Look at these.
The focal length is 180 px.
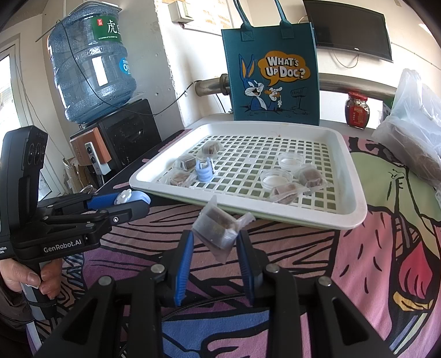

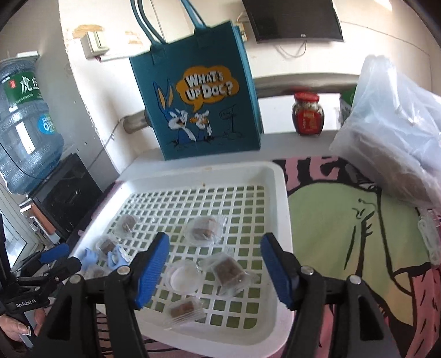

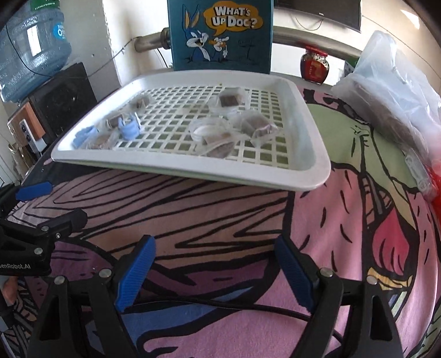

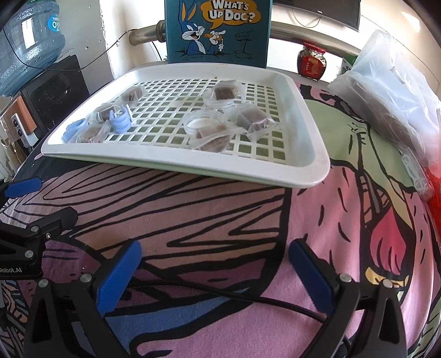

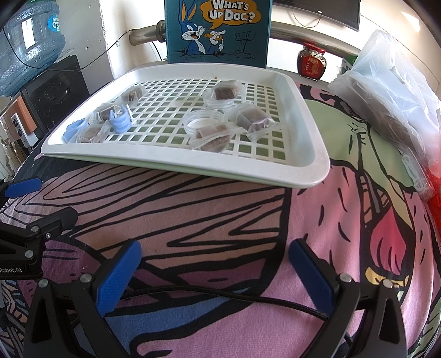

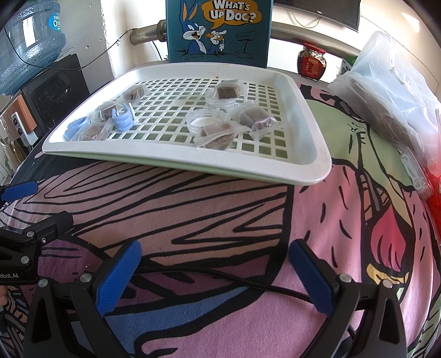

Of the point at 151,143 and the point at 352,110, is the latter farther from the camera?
yes
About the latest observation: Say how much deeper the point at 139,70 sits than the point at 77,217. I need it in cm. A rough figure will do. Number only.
16
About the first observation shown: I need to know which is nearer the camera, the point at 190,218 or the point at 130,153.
point at 190,218
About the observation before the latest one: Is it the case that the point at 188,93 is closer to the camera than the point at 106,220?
no
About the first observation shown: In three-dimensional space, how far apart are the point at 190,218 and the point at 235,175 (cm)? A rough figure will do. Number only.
9
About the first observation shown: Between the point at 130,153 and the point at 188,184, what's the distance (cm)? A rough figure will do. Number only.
34
